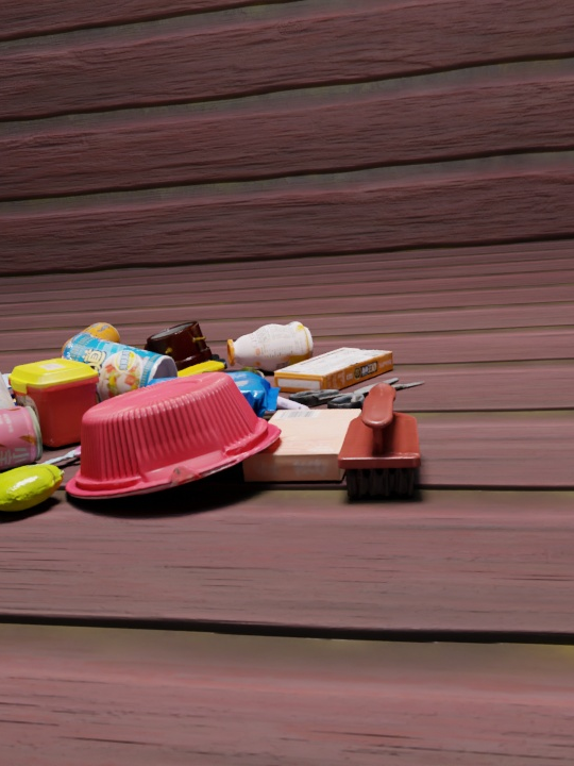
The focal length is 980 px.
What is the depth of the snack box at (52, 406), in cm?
101.9
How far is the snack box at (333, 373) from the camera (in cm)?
119.4
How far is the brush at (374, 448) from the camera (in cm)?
80.8
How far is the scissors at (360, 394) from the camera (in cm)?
109.3
